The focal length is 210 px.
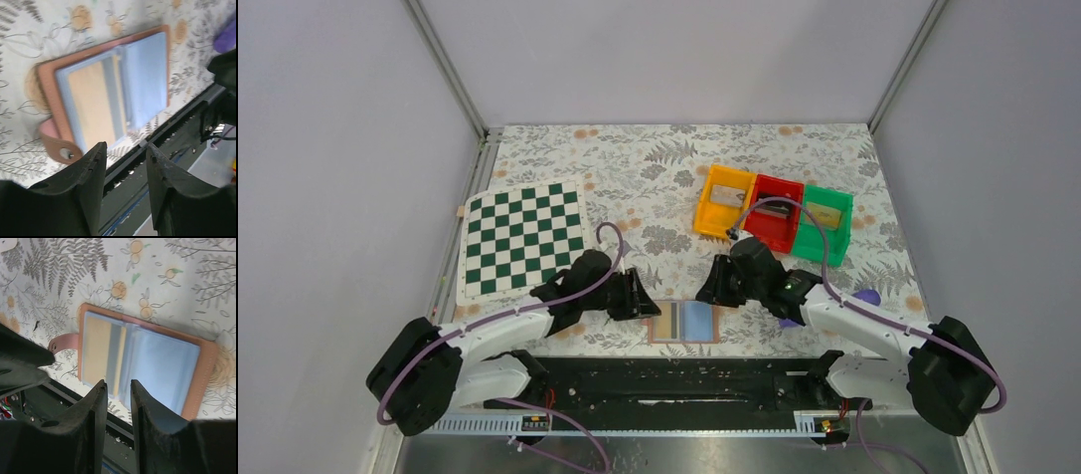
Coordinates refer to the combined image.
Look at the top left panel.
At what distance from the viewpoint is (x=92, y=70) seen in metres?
0.173

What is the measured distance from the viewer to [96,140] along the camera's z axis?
0.200 metres

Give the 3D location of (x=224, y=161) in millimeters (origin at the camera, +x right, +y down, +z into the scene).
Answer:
(331, 133, 634)

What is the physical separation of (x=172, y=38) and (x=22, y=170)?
0.219m

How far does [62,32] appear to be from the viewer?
0.516 feet

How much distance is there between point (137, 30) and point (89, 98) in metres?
0.089

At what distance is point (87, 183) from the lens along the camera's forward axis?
7.8 cm

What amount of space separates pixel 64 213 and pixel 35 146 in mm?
126

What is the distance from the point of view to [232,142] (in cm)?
63.4

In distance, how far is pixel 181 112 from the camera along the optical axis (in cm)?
34.1

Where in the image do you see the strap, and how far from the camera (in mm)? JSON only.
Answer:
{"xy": [59, 145], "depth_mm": 144}

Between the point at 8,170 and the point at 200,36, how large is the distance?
298 millimetres

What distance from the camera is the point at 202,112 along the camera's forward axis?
1.268 feet

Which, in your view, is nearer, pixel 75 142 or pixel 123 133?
pixel 75 142

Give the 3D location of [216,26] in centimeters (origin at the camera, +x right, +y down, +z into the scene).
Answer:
(16.0, -15.0, 33.6)

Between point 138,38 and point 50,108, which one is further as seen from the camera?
point 138,38

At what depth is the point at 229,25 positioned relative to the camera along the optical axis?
34.9cm
